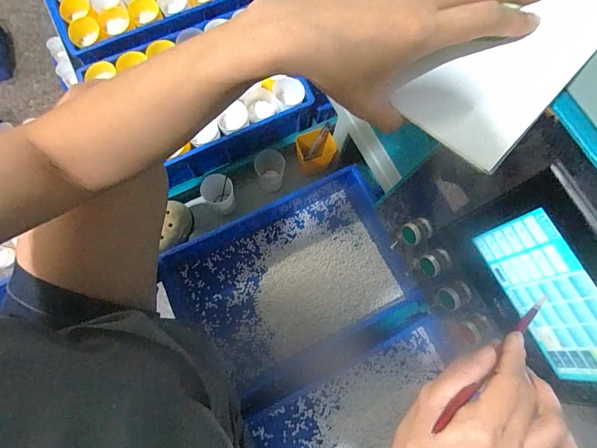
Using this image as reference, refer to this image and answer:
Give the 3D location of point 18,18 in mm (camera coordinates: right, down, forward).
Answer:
(-1161, -853, 1461)

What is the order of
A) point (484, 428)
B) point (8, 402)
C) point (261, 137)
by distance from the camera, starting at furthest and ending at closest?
point (261, 137) > point (484, 428) > point (8, 402)

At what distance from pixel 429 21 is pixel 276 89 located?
0.556m

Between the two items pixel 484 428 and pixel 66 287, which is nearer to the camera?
pixel 484 428

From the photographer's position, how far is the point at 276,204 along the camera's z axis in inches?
24.85

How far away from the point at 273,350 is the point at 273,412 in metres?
0.105

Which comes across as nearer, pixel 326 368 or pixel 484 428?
pixel 484 428

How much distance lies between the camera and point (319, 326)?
665mm

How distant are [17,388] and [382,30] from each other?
30.8cm

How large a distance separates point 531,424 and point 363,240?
0.482m

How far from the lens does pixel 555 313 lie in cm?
31.4

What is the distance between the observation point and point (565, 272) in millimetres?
292

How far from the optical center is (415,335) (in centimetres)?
66.6

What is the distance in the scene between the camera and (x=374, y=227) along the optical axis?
72.2cm

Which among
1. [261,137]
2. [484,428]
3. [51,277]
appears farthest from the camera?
[261,137]

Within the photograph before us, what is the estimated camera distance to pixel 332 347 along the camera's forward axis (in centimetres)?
65.9

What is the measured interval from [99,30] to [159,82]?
64.0cm

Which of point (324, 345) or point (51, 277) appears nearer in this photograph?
point (51, 277)

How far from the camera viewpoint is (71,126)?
254 millimetres

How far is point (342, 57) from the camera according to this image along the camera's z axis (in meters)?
0.218

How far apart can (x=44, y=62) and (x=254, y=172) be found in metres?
1.329

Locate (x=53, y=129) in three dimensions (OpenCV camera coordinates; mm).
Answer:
(-177, -68, 254)

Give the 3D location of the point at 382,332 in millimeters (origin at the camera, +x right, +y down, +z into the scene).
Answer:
(159, 206, 669)
